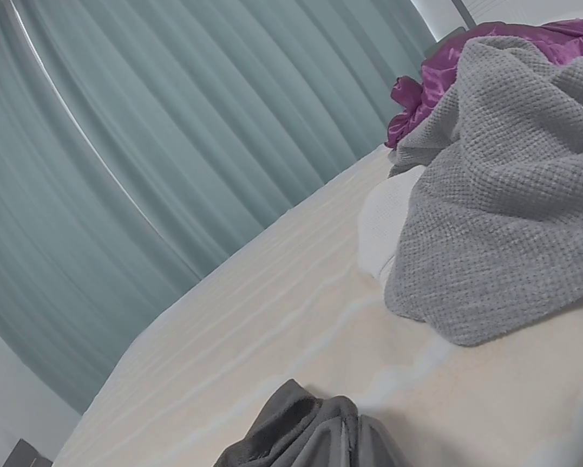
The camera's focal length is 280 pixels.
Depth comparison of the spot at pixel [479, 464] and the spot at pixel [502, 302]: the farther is the spot at pixel [502, 302].
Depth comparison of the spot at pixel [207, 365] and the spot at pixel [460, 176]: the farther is the spot at pixel [207, 365].
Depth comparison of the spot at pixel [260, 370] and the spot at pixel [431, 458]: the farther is the spot at pixel [260, 370].
